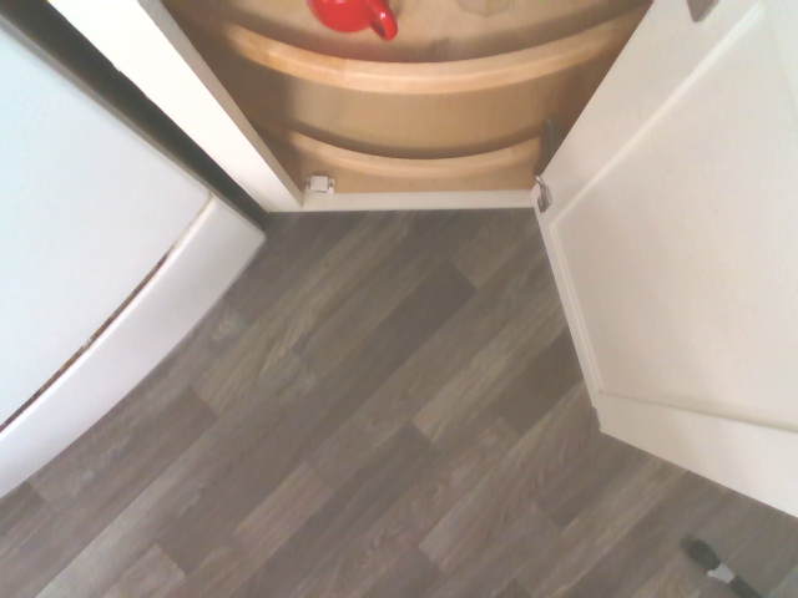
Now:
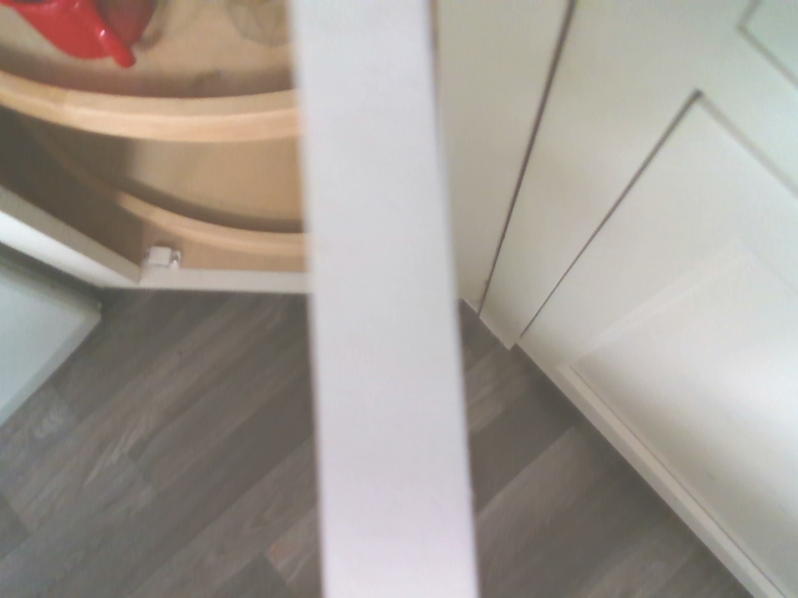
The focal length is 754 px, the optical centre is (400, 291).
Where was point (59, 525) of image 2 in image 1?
[241, 408]
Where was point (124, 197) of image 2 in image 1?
[295, 135]
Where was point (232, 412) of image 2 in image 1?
[375, 311]
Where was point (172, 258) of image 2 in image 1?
[329, 185]
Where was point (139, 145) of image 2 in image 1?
[299, 91]
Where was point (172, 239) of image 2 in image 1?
[326, 170]
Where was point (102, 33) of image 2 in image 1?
[383, 14]
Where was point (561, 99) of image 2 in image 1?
hidden
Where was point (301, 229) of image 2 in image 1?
[438, 156]
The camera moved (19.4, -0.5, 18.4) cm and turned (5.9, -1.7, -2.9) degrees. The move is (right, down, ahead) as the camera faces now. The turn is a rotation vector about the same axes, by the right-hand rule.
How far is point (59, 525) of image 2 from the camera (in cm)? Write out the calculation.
Same point in image 1: (241, 408)
Lens distortion: small
With the camera's turn undone = (241, 408) rotated by (-5.9, 1.7, 2.9) degrees = (253, 480)
Shift in x = 253 - 59 = 194 px
Pixels from centre = 253 - 400 = -147 px
Depth = (focal length * move right - pixels from centre * move ahead) / shift = (754 * 19.4 - (-147) * 18.4) / 194 = (14627.6 - (-2704.8)) / 194 = 17332.4 / 194 = 89.3 cm
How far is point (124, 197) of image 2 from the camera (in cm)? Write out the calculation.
Same point in image 1: (295, 135)
Lens distortion: small
With the camera's turn undone = (295, 135) rotated by (-5.9, 1.7, 2.9) degrees = (325, 211)
Shift in x = 325 - 124 = 201 px
Pixels from centre = 325 - 400 = -75 px
Depth = (focal length * move right - pixels from centre * move ahead) / shift = (754 * 19.4 - (-75) * 18.4) / 201 = (14627.6 - (-1380)) / 201 = 16007.6 / 201 = 79.6 cm
